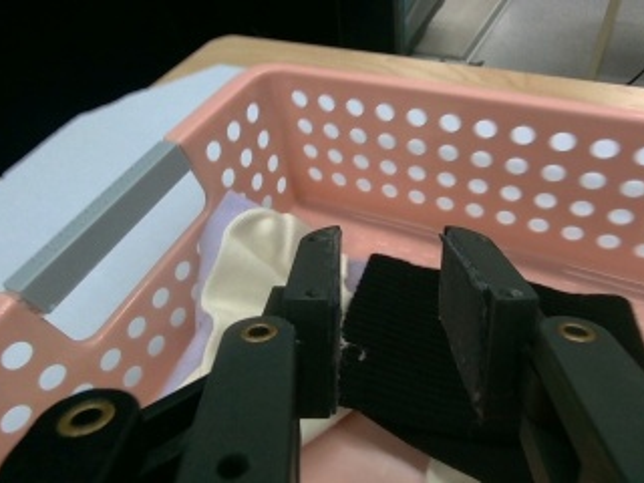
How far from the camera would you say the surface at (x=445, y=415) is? About 5.8 inches.
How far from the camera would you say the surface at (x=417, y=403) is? About 6.0 inches.
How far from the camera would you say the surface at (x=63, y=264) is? About 6.0 inches.
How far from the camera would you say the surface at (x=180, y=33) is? About 46.6 inches.
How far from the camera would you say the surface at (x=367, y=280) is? About 7.3 inches.
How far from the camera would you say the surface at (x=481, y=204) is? About 7.9 inches.
